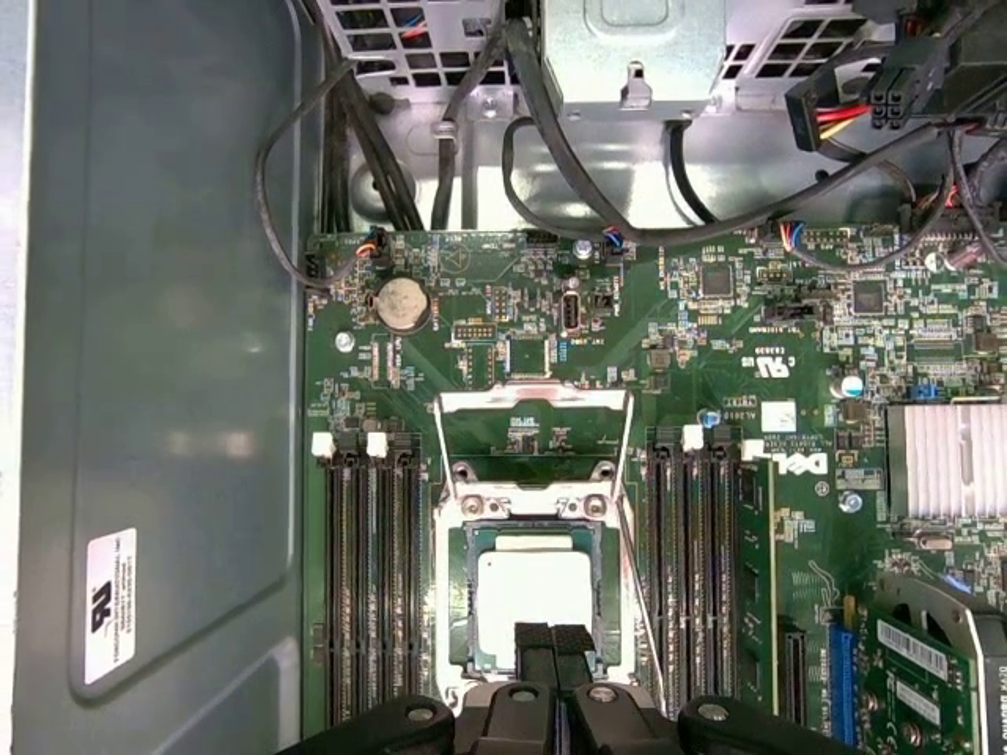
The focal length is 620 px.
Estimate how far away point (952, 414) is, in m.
0.23
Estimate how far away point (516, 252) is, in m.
0.25
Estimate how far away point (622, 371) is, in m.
0.24
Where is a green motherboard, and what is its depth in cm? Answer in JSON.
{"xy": [715, 384], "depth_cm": 24.0}
